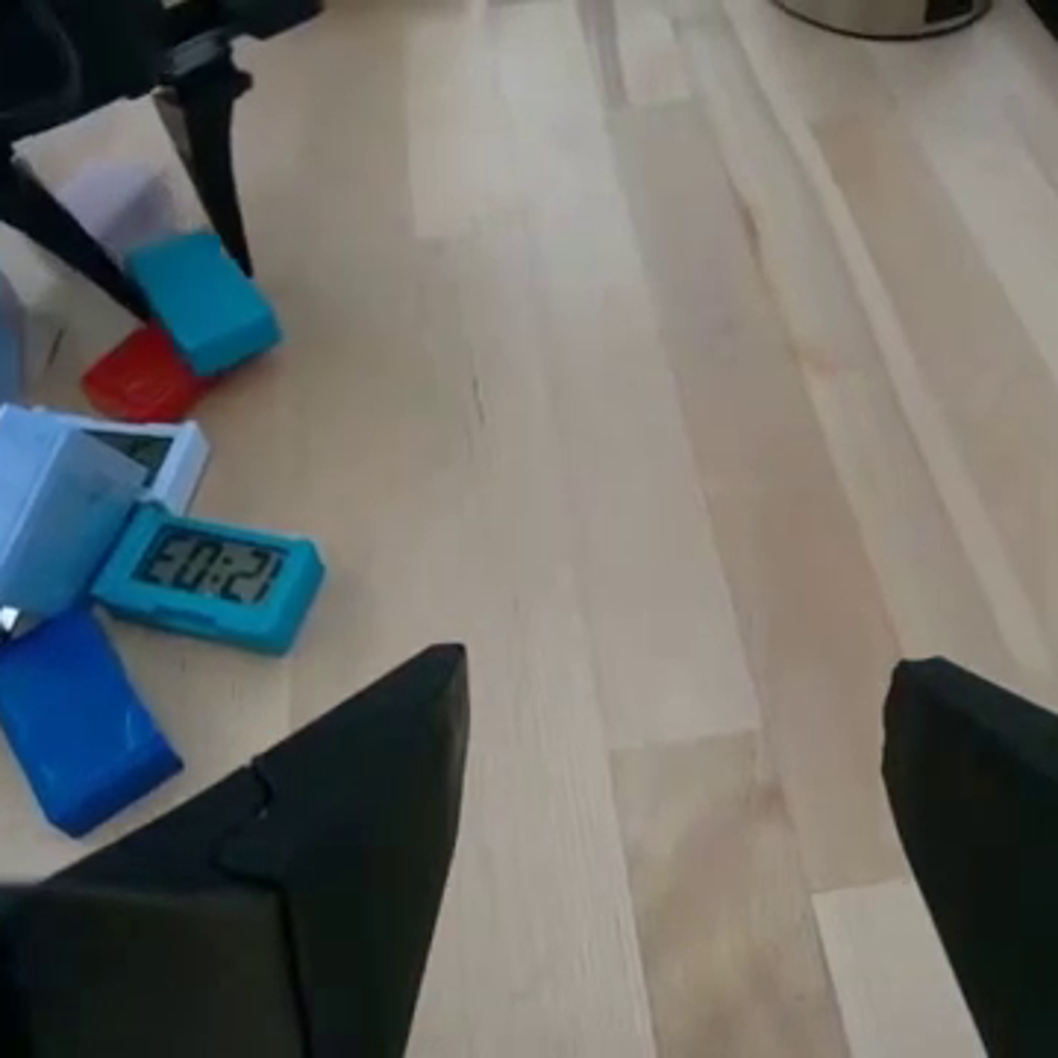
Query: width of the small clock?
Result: To grasp the small clock, the gripper must open about 38 mm.
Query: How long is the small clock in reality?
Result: The physical length of the small clock comes to roughly 67 mm.
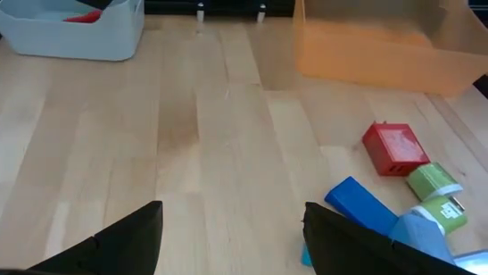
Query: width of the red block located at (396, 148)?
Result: To grasp the red block located at (396, 148), the gripper must open about 53 mm.
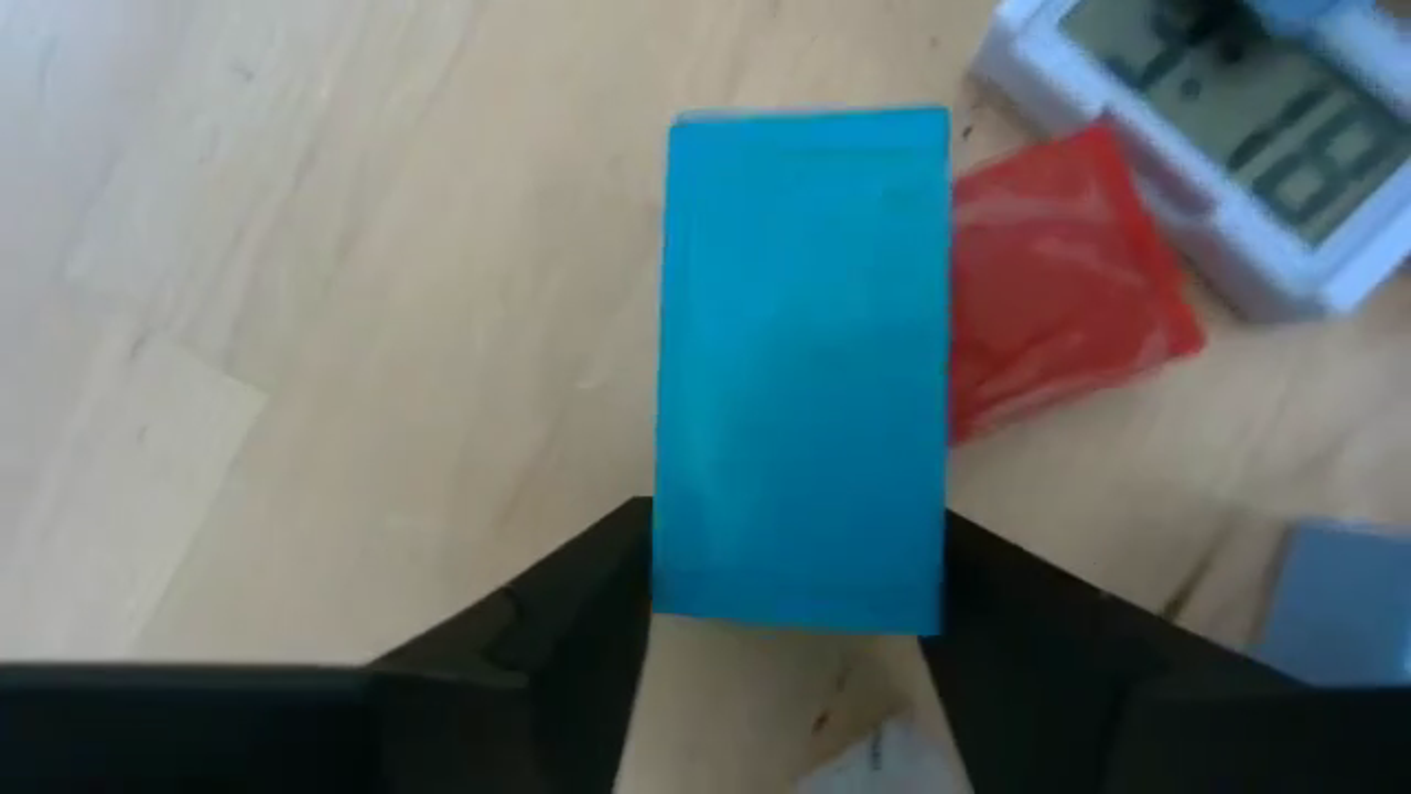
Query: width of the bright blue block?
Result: To grasp the bright blue block, the gripper must open about 34 mm.
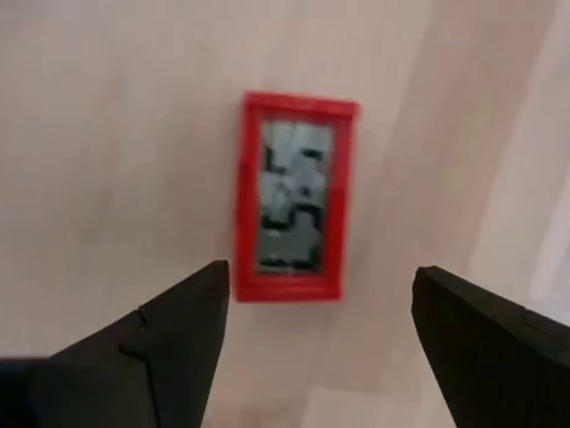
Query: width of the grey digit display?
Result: To grasp the grey digit display, the gripper must open about 37 mm.
